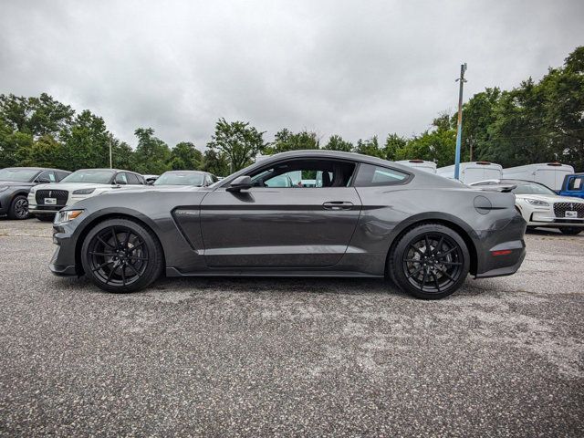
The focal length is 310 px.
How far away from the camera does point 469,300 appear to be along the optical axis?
108 inches

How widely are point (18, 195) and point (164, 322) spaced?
9.03m

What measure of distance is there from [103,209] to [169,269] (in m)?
0.80

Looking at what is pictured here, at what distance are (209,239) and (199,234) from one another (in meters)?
0.10

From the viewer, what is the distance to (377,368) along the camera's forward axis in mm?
1690

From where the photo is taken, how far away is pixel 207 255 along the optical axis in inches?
108

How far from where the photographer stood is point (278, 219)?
107 inches

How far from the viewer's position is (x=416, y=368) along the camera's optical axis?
1.69 metres

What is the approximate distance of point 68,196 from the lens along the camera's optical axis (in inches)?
292

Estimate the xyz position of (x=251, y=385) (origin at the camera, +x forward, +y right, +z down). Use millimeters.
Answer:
(1518, -199, 816)

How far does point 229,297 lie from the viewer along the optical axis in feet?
8.96

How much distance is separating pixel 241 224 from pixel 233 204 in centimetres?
19

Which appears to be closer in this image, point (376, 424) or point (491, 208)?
point (376, 424)

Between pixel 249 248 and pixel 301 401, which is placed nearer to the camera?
pixel 301 401

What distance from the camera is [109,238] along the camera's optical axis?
281cm

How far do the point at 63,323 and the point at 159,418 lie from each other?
1.35m

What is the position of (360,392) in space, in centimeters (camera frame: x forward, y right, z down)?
(148, 33, 83)

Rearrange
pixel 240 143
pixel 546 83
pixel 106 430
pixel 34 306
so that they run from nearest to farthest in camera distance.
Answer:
pixel 106 430 → pixel 34 306 → pixel 546 83 → pixel 240 143

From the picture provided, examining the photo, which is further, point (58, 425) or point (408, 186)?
point (408, 186)

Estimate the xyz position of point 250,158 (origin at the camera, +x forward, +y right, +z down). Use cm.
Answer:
(4850, -650, -951)

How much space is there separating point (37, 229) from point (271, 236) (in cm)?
667

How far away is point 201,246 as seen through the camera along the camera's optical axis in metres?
2.76

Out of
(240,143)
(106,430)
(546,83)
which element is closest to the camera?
(106,430)
